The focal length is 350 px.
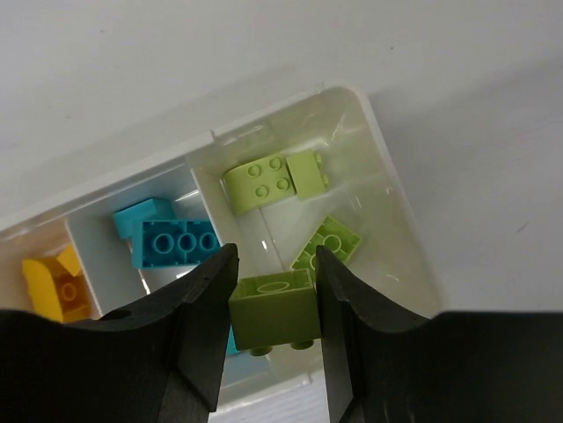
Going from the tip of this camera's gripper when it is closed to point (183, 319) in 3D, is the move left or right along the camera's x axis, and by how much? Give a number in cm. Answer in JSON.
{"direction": "left", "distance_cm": 1.8}

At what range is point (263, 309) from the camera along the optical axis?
0.382 feet

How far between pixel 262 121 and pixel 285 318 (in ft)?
0.35

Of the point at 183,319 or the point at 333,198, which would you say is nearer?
the point at 183,319

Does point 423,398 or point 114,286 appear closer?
point 423,398

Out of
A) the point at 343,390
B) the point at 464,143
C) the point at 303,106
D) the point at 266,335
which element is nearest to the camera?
the point at 343,390

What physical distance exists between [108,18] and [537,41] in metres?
0.34

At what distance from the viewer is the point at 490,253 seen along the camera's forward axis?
0.860 ft

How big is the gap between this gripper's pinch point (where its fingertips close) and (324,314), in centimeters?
4.3

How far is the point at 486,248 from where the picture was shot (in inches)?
10.32

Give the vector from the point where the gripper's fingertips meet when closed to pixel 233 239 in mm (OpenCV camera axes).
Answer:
(-32, 2, 88)

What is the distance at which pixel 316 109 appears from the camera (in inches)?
7.91

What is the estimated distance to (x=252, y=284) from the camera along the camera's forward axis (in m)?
0.14

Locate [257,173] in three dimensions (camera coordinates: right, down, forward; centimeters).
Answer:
(-2.3, -2.5, 24.7)

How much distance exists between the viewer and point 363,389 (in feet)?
0.21

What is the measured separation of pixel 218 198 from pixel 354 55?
153 mm

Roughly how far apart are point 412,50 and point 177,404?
0.914 ft

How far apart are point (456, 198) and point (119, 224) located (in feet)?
0.81

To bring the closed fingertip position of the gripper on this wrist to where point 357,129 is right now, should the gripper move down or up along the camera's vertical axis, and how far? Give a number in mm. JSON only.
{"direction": "up", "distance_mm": 65}

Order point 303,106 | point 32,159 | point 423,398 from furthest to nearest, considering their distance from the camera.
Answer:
point 32,159, point 303,106, point 423,398

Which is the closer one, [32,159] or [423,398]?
[423,398]

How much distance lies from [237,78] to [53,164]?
16.8 centimetres

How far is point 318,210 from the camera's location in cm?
26.8

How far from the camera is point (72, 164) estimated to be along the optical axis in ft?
0.93

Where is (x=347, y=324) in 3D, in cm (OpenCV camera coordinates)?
(1.2, 2.4, 7.2)

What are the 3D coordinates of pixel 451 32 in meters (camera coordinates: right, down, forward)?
(0.125, -0.136, 0.264)

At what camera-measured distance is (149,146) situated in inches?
10.95
